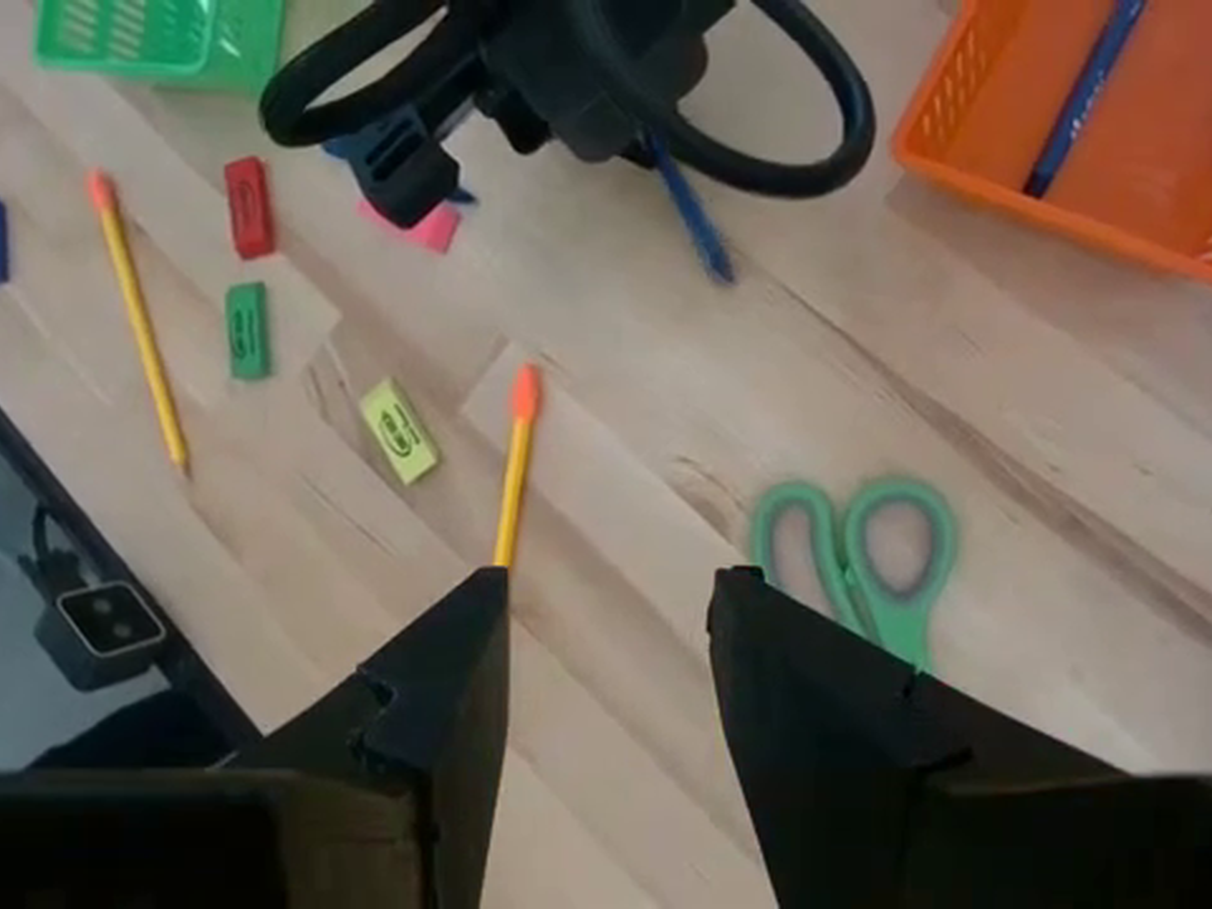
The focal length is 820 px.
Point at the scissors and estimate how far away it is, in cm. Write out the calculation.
Position in the image: (882, 609)
Opposite edges: (752, 534), (946, 582)
Size in the image = sqrt((946 - 752)^2 + (582 - 534)^2) = 200 px
True size ≈ 7.3 cm
Depth = focal length * true size / size in the image = 820 * 7.3 / 200 = 29.9 cm
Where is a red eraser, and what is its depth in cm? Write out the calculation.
Position in the image: (248, 175)
Opposite edges: (243, 161), (257, 256)
Size in the image = sqrt((257 - 243)^2 + (256 - 161)^2) = 96 px
True size ≈ 5.0 cm
Depth = focal length * true size / size in the image = 820 * 5.0 / 96 = 42.7 cm
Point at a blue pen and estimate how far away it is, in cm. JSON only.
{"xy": [1112, 49], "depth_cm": 28.0}
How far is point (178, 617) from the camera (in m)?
0.45
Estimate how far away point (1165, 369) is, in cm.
28.1
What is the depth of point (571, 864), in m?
0.36
